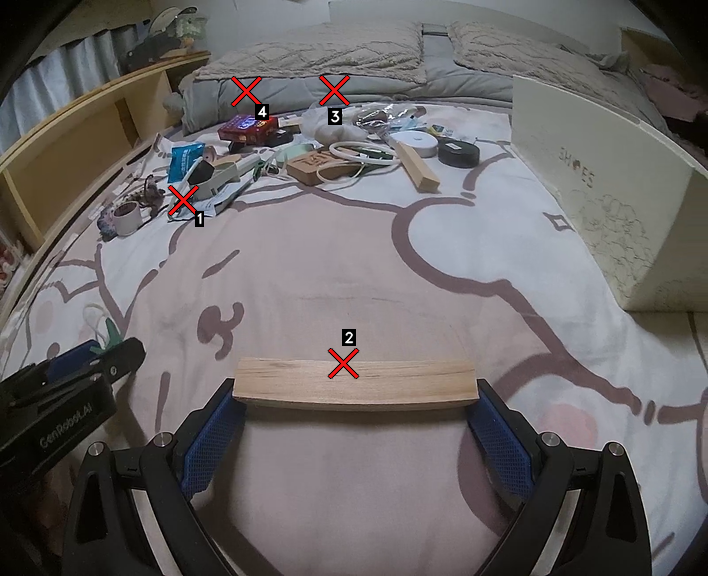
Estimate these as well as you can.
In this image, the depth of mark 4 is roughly 547 mm.
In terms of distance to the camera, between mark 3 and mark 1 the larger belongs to mark 3.
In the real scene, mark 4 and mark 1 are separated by 556 mm, point to point.
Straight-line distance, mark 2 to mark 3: 749 mm.
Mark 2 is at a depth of 105 mm.
